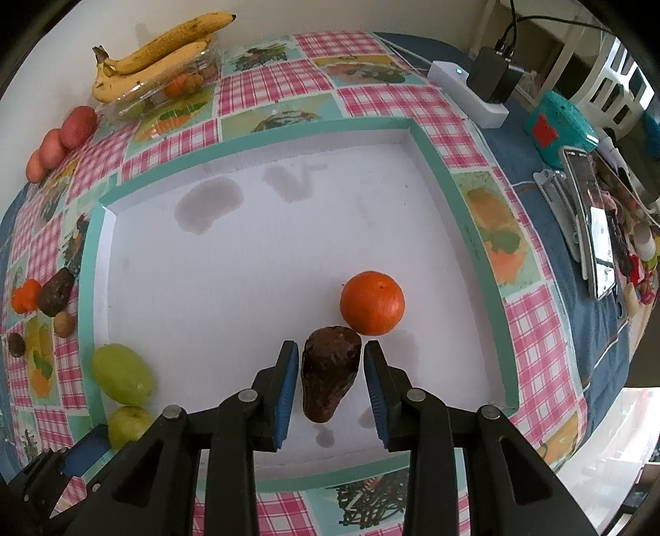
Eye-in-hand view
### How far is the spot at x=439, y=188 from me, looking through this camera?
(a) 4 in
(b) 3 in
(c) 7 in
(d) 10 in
c

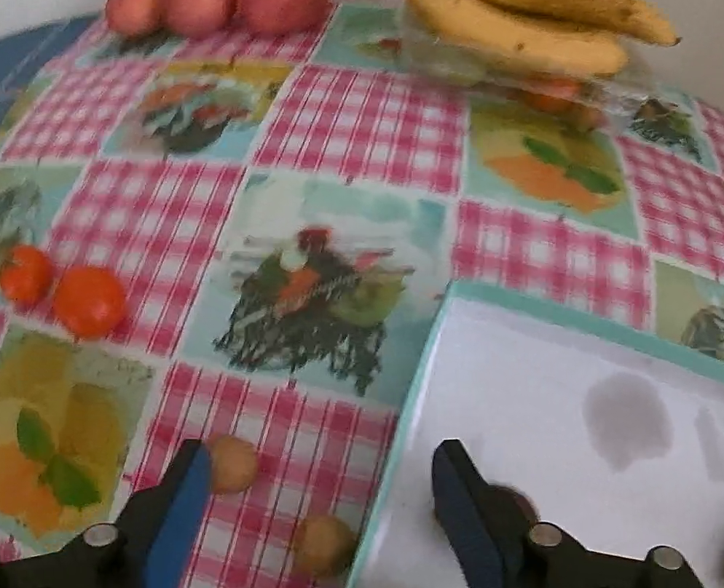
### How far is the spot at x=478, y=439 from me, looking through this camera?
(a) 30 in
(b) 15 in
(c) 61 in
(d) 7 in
d

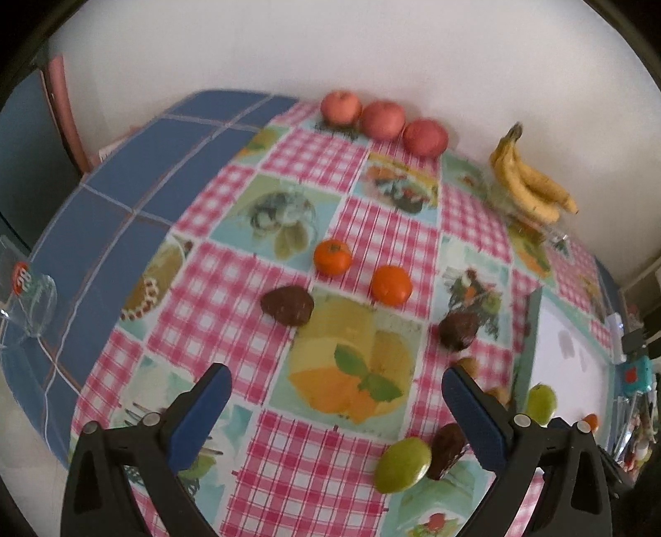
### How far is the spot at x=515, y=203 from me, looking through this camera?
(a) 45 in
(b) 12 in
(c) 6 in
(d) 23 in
b

